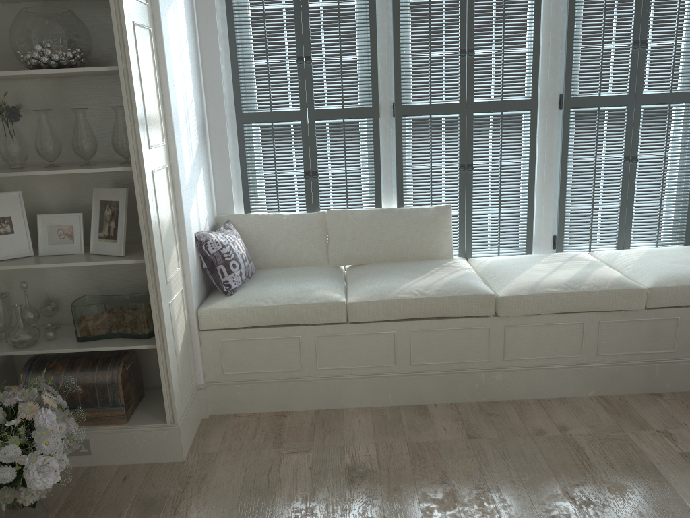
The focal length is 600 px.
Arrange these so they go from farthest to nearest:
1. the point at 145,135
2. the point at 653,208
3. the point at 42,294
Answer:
the point at 653,208 → the point at 42,294 → the point at 145,135

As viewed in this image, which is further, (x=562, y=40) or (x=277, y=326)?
(x=562, y=40)

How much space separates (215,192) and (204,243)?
2.06 ft

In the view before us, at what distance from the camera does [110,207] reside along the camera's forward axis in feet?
8.97

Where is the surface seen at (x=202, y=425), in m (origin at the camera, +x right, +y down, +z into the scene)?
(-0.75, 0.88, 3.16)

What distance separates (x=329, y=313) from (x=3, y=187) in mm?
1702

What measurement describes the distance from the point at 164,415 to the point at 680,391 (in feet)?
8.99

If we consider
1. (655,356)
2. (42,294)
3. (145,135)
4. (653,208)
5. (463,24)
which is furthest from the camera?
(653,208)

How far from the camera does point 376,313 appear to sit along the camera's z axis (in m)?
3.12

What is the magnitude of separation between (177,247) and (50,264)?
1.85ft

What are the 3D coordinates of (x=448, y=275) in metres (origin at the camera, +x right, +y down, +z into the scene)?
(0.58, 0.09, 3.34)

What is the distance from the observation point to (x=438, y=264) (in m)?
3.57

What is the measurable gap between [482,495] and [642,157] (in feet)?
7.81

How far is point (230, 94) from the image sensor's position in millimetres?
3605

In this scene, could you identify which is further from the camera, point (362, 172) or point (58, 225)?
point (362, 172)

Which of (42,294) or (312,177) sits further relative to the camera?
(312,177)

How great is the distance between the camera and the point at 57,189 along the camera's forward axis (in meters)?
2.89

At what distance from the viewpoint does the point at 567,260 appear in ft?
11.5

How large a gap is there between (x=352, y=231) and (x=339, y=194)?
0.26 m

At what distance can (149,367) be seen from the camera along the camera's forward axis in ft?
10.3

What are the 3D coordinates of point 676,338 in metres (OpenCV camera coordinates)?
(1.77, 0.42, 3.20)

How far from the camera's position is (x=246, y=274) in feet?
11.2

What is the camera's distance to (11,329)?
304cm
